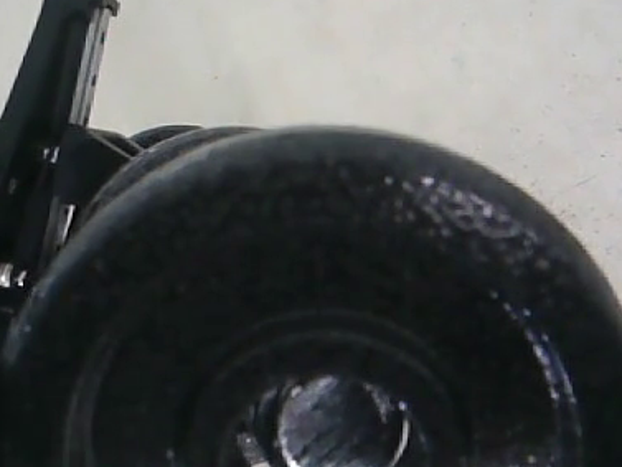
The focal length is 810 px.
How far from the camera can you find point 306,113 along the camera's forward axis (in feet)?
1.440

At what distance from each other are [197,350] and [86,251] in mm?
17

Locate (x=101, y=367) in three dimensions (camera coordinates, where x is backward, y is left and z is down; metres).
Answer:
(-0.094, 0.024, 0.015)

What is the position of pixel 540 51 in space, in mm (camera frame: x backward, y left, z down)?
(-345, -99, -78)

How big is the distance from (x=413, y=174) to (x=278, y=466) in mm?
34

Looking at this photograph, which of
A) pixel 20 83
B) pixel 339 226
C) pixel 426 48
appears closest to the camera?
pixel 339 226

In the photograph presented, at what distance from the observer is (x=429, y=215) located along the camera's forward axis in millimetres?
90

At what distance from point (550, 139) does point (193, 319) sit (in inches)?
10.41

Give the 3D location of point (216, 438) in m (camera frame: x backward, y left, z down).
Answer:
(-0.095, 0.011, 0.023)

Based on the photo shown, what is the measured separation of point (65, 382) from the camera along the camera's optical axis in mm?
95

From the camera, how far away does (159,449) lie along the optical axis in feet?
0.312

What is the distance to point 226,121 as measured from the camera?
48.6 centimetres

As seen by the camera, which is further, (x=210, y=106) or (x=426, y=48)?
(x=210, y=106)

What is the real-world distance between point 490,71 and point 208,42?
0.231 m

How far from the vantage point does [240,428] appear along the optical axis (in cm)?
9.6

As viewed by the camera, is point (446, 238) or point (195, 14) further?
point (195, 14)

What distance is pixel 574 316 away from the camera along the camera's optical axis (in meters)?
0.094

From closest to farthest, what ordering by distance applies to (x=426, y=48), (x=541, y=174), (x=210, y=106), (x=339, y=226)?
1. (x=339, y=226)
2. (x=541, y=174)
3. (x=426, y=48)
4. (x=210, y=106)

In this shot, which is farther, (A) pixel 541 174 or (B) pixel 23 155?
(A) pixel 541 174

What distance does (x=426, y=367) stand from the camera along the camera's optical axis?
0.307 feet

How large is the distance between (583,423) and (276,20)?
0.422 m

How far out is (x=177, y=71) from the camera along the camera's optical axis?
21.42 inches
